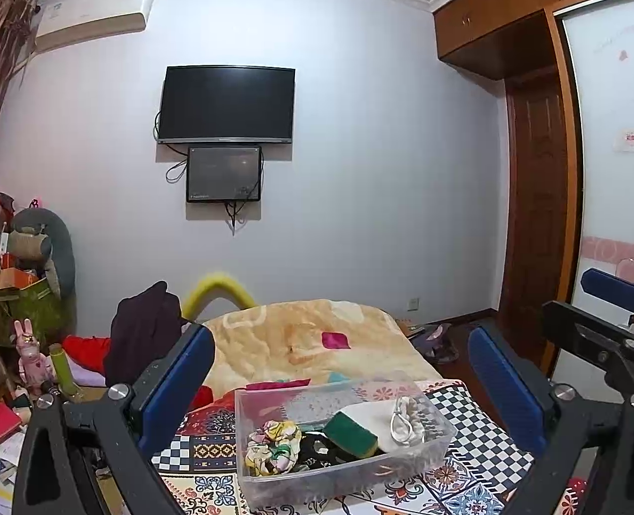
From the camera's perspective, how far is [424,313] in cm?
213.2

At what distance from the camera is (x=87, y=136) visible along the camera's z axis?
1288mm

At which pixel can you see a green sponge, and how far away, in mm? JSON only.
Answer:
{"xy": [351, 426], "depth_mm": 323}

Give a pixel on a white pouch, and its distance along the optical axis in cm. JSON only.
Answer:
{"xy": [407, 421], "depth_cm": 32.3}

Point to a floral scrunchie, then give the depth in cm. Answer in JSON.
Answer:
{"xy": [275, 446], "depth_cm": 30.2}

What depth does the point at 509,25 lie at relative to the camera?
1111mm

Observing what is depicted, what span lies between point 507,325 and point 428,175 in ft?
4.684

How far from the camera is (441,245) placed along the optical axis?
2.057 meters

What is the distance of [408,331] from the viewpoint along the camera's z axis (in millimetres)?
1703

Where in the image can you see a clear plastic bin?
(342,476)

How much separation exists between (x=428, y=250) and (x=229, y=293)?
1.329 meters

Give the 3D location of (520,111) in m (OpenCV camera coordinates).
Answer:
(1.588, -1.142, 1.818)

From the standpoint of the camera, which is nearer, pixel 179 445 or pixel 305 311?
pixel 179 445

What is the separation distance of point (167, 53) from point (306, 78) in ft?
2.824

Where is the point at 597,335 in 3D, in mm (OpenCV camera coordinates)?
(114, 35, 84)

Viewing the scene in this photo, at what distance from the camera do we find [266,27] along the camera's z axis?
4.745 ft

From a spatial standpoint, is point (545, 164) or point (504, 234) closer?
point (545, 164)

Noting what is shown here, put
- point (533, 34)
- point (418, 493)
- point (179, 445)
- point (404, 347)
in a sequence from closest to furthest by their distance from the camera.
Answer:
point (418, 493)
point (179, 445)
point (404, 347)
point (533, 34)

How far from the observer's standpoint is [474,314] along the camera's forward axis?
2292 millimetres

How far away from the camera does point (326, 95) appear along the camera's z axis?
163.7cm

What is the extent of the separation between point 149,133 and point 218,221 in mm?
644
